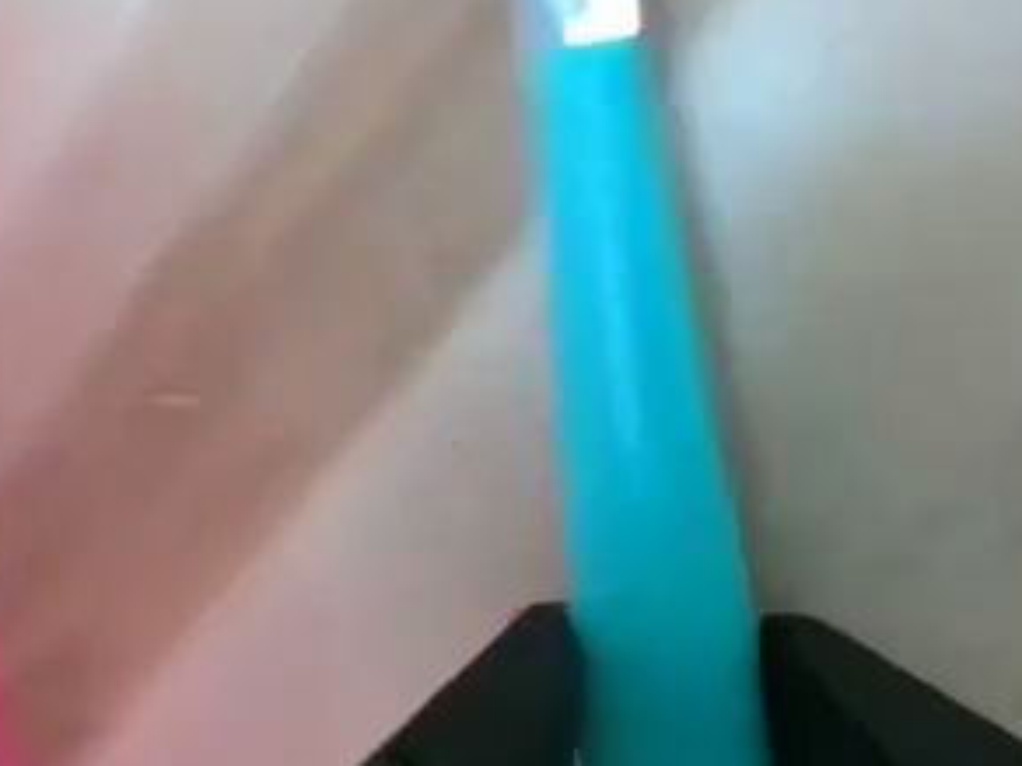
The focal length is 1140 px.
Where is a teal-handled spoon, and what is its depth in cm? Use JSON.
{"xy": [617, 389], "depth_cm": 9.6}
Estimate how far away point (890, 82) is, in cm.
9.4
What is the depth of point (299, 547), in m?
0.113
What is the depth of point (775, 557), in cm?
10.4
